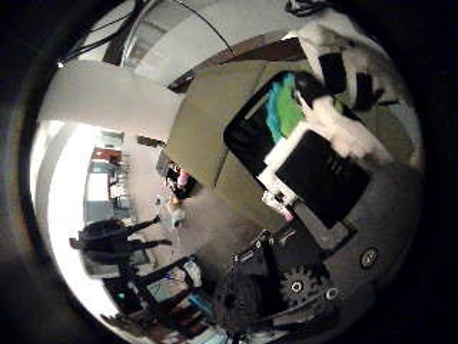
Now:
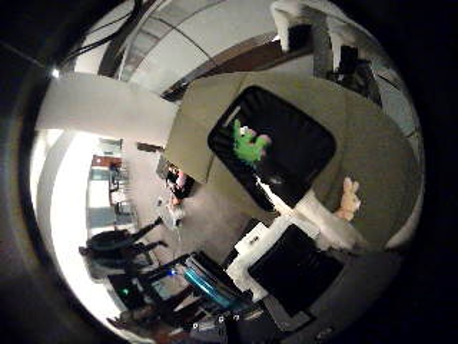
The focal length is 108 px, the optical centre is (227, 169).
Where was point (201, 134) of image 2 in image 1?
[212, 126]
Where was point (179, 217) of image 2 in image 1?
[179, 218]
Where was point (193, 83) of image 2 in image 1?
[203, 72]
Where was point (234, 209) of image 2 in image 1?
[239, 215]
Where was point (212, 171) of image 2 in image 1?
[223, 171]
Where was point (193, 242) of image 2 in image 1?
[193, 246]
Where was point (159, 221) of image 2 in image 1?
[157, 220]
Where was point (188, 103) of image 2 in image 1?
[196, 93]
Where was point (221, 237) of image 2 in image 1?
[223, 242]
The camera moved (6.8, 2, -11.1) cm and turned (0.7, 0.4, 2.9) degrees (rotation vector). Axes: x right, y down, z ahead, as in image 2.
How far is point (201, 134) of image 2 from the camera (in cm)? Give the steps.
Match in image 1: (212, 126)
Lens distortion: small
Corrected for the turn = (212, 126) rotated by (-0.7, -0.4, -2.9) degrees = (209, 128)
Parallax in x = 209 - 201 = 8 px, too small to triangulate
Depth by eye ≈ 65.6 cm
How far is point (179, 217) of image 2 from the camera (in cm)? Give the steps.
Match in image 1: (179, 218)
Lens distortion: too large to triangulate
Depth by eye ≈ 134.6 cm
